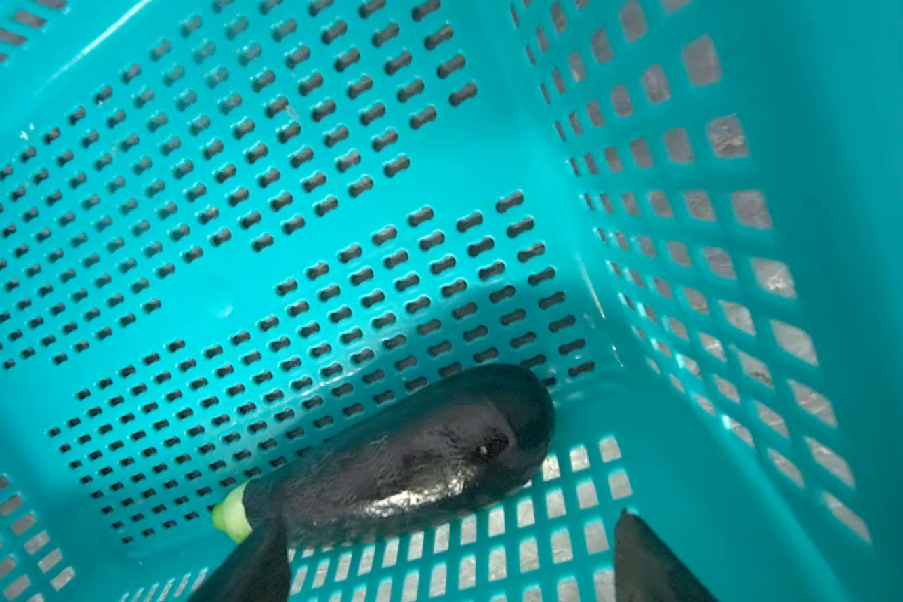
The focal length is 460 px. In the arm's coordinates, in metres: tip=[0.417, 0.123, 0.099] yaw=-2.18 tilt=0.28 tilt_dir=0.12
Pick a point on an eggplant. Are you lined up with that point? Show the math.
Eggplant: pixel (454, 447)
Where the gripper would land: (476, 405)
Error right in the image ≈ -0.006 m
Error up in the image ≈ -0.010 m
Image right, in the arm's axes = (cos(yaw), sin(yaw)) = (cos(-2.18), sin(-2.18)) = (-0.572, -0.820)
Image up, in the arm's axes = (-sin(yaw), cos(yaw)) = (0.820, -0.572)
Move = error right · image right + error up · image up = -0.006 · (-0.572, -0.820) + (-0.010) · (0.820, -0.572) = (-0.005, 0.011) m
New position = tip + move = (0.417, 0.123) + (-0.005, 0.011) = (0.412, 0.134) m
Length of the move = √((-0.005)² + 0.011²) = 0.012 m
Lined up (within 0.02 m)? 0.012 < 0.02, so yes
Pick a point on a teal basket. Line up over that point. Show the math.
Teal basket: pixel (223, 162)
Where the gripper would land: (476, 405)
Error right in the image ≈ -0.100 m
Error up in the image ≈ 0.069 m
Image right, in the arm's axes = (cos(yaw), sin(yaw)) = (cos(-2.18), sin(-2.18)) = (-0.572, -0.820)
Image up, in the arm's axes = (-sin(yaw), cos(yaw)) = (0.820, -0.572)
Move = error right · image right + error up · image up = -0.100 · (-0.572, -0.820) + 0.069 · (0.820, -0.572) = (0.114, 0.043) m
New position = tip + move = (0.417, 0.123) + (0.114, 0.043) = (0.531, 0.166) m
Length of the move = √(0.114² + 0.043²) = 0.122 m
Lined up already (within 0.02 m)? 0.122 ≥ 0.02, so no
